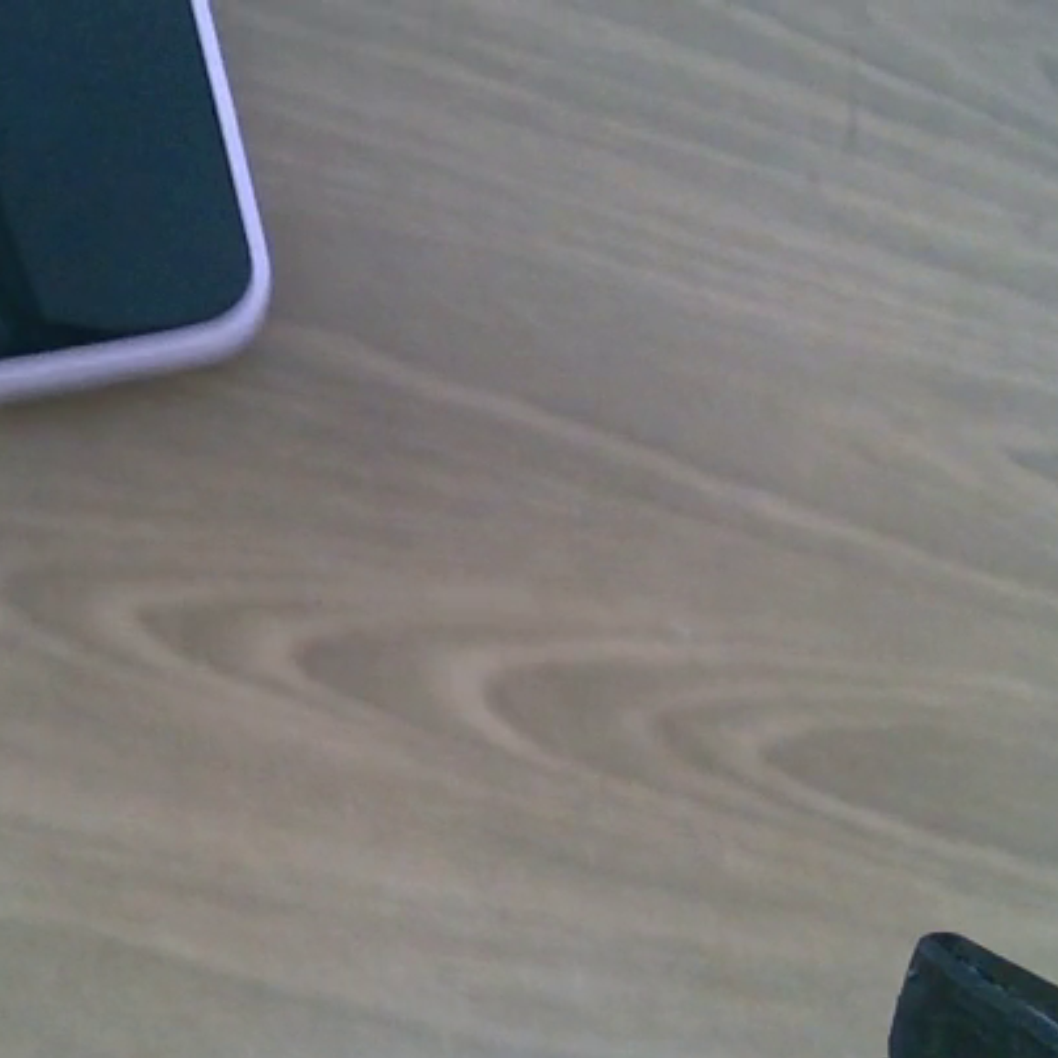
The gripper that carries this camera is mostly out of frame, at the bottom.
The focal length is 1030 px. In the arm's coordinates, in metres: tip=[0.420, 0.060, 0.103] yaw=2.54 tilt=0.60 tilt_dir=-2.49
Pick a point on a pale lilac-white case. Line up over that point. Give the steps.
Pale lilac-white case: pixel (66, 375)
Going straight down, the gripper lands at: (307, 893)
Offset right in the picture ≈ -0.042 m
Offset up in the picture ≈ 0.089 m
Picture right, in the arm's axes = (cos(yaw), sin(yaw)) = (cos(2.54), sin(2.54)) = (-0.824, 0.566)
Picture up, in the arm's axes = (-sin(yaw), cos(yaw)) = (-0.566, -0.824)
Move = offset right × picture right + offset up × picture up = -0.042 × (-0.824, 0.566) + 0.089 × (-0.566, -0.824) = (-0.016, -0.097) m
Goal = tip + move = (0.420, 0.060) + (-0.016, -0.097) = (0.404, -0.037) m
Distance to move = √((-0.016)² + (-0.097)²) = 0.098 m
Already lined up (within 0.02 m)? 0.098 ≥ 0.02, so no
